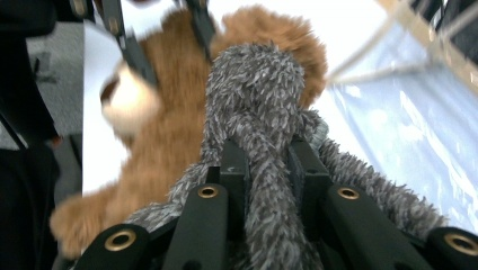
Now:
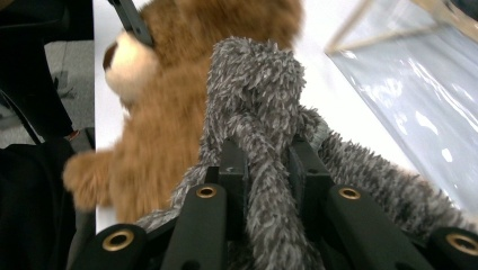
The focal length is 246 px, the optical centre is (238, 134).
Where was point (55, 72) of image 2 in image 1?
[36, 53]
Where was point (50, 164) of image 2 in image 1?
[31, 178]
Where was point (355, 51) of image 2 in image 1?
[354, 86]
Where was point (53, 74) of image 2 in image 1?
[33, 56]
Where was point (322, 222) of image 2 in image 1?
on the gripper
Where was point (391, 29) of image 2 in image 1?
[388, 63]
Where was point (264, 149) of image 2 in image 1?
moved
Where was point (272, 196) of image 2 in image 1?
moved
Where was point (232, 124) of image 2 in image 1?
moved
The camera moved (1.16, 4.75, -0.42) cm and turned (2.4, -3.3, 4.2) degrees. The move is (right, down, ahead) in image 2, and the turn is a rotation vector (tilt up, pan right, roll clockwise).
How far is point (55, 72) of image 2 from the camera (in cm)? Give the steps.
Match in image 1: (36, 53)
Lens distortion: small
Without the rotation = (36, 53) rotated by (-2.4, 3.3, -4.2) degrees = (56, 81)
Disparity in y = 81 - 72 = 9 px, too small to triangulate
Depth by eye ≈ 133.4 cm
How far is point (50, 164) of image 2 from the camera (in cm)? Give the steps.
Match in image 1: (31, 178)
Lens distortion: small
Without the rotation = (31, 178) rotated by (-2.4, 3.3, -4.2) degrees = (56, 201)
Disparity in y = 201 - 164 = 37 px
Pixels from centre = 201 - 134 = 67 px
Depth = (focal length · move down - pixels from centre · move ahead) / disparity = (246 · 4.75 - 67 · (-0.42)) / 37 = (1168.5 - (-28.14)) / 37 = 1196.64 / 37 = 32.3 cm
